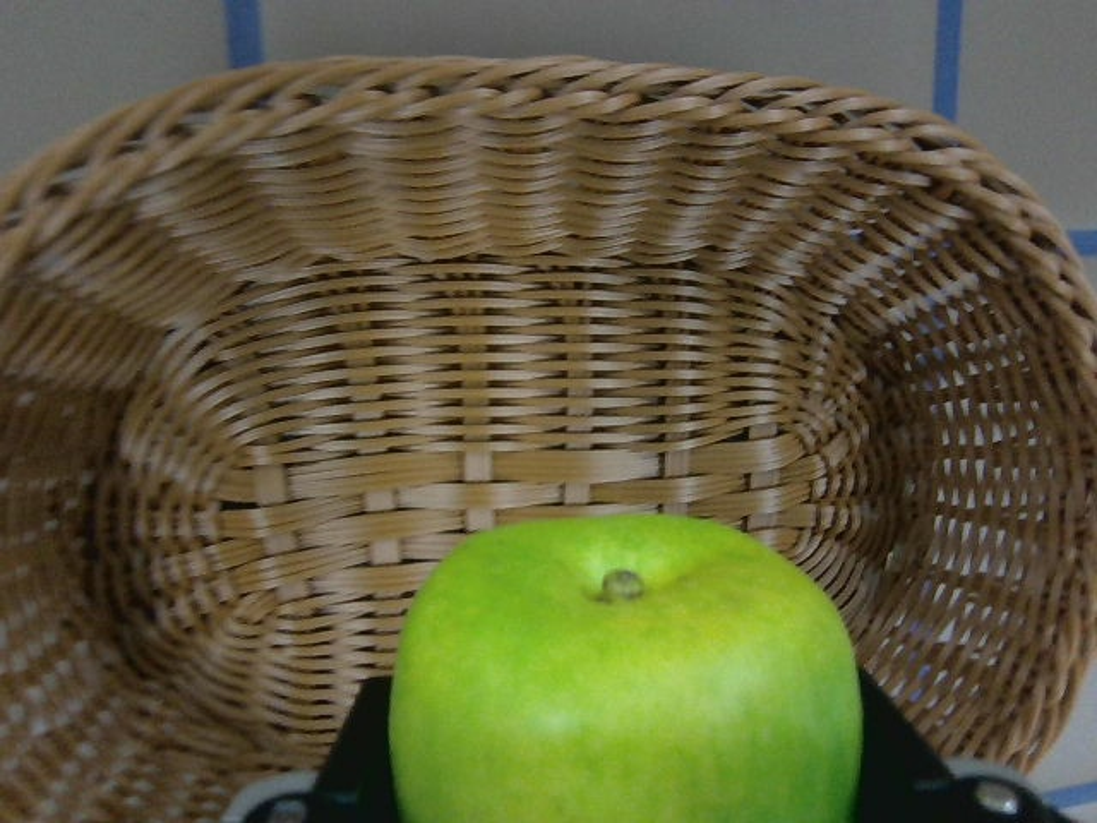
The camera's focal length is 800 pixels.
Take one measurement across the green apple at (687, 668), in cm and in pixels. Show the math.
True size ≈ 8.0 cm
Opposite edges: (395, 668), (856, 668)
Size in the image = 856 − 395 = 461 px
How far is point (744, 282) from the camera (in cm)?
25.7
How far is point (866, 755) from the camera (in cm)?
12.6
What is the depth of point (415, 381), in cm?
23.6
